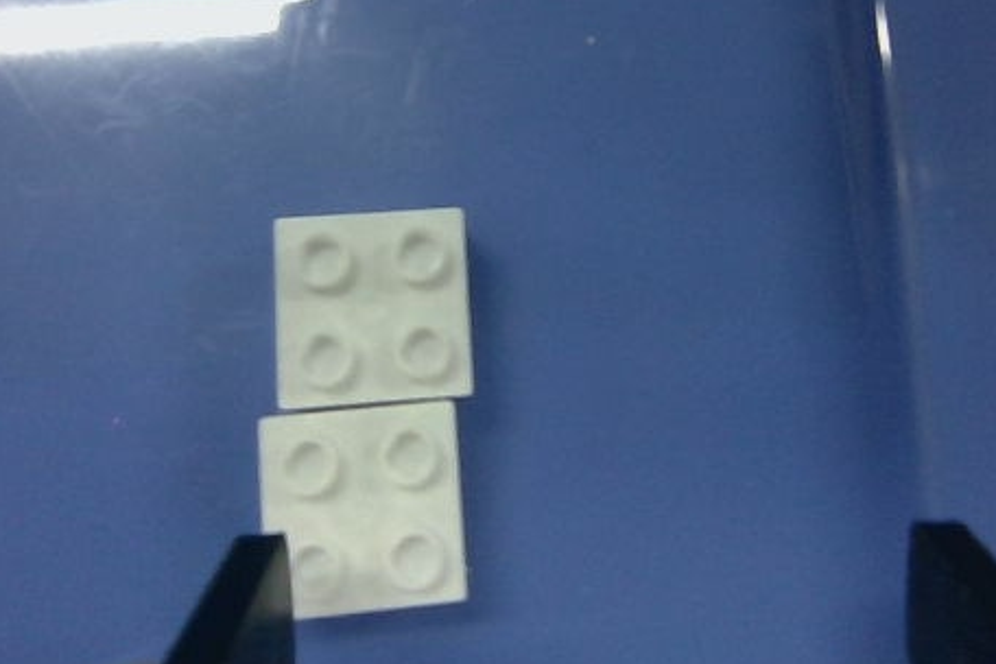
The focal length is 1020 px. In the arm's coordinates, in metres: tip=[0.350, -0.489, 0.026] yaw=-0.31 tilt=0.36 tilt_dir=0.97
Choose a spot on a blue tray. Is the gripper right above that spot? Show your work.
Blue tray: pixel (949, 99)
Going straight down, the gripper lands at: (569, 535)
Error right in the image ≈ 0.072 m
Error up in the image ≈ 0.078 m
Image right, in the arm's axes = (cos(yaw), sin(yaw)) = (cos(-0.31), sin(-0.31)) = (0.952, -0.305)
Image up, in the arm's axes = (-sin(yaw), cos(yaw)) = (0.305, 0.952)
Move = error right × image right + error up × image up = 0.072 × (0.952, -0.305) + 0.078 × (0.305, 0.952) = (0.092, 0.052) m
New position = tip + move = (0.350, -0.489) + (0.092, 0.052) = (0.442, -0.437) m
Length of the move = √(0.092² + 0.052²) = 0.106 m
Lined up (within 0.02 m)? 0.106 ≥ 0.02, so no
